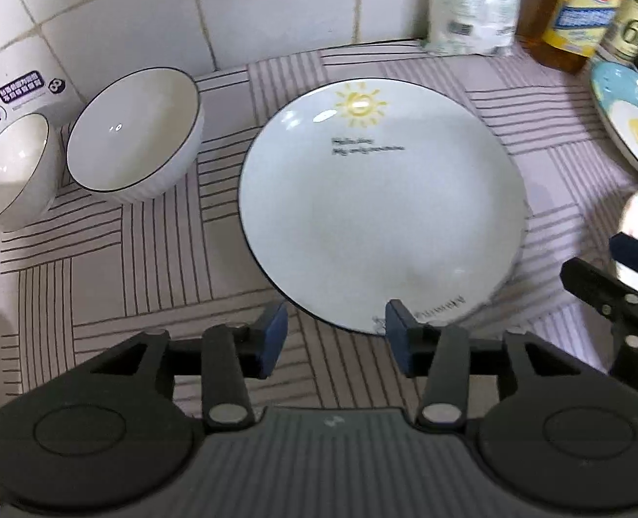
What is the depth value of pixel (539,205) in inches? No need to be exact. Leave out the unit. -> 10
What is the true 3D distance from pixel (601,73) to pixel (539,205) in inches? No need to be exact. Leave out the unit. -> 9
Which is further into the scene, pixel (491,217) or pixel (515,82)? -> pixel (515,82)
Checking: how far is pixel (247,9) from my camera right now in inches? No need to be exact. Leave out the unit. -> 10
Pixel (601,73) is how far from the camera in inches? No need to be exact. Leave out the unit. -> 11
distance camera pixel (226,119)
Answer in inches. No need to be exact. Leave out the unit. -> 11
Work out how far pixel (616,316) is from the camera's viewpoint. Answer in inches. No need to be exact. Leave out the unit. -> 5
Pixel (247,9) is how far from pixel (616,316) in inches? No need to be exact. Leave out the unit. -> 13
